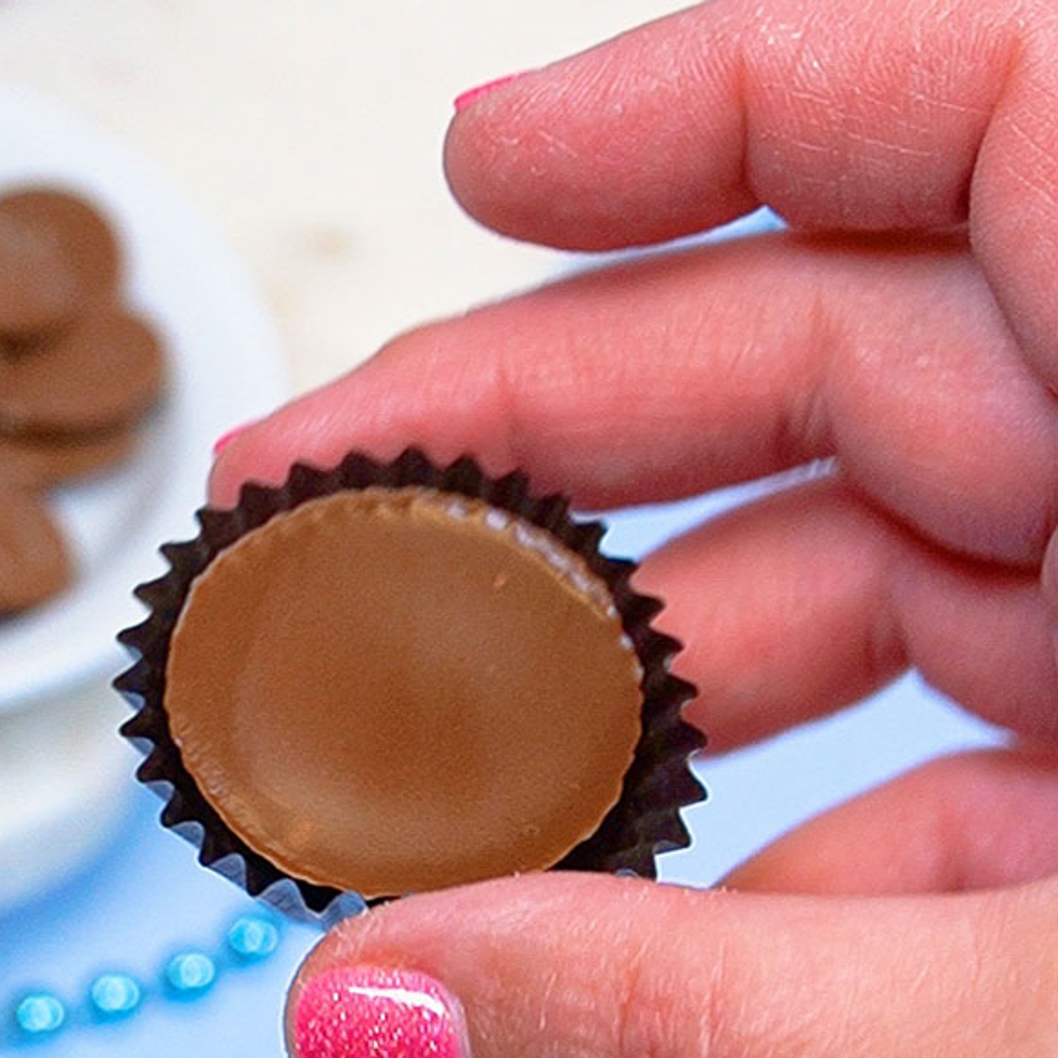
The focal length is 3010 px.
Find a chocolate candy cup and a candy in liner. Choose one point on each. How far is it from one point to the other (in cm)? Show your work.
Chocolate candy cup: at (539, 807), depth ≈ 22.7 cm
Candy in liner: at (500, 522), depth ≈ 24.0 cm
Gap across the image ≈ 2.2 cm
Depth gap = 24.0 - 22.7 = 1.3 cm
Straight-line distance = √(gap across the image² + depth gap²) = √(2.2² + 1.3²) = 2.6 cm
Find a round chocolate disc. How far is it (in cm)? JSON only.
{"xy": [402, 694], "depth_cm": 22.8}
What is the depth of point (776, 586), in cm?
26.6
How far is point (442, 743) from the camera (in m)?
0.228
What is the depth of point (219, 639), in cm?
23.2
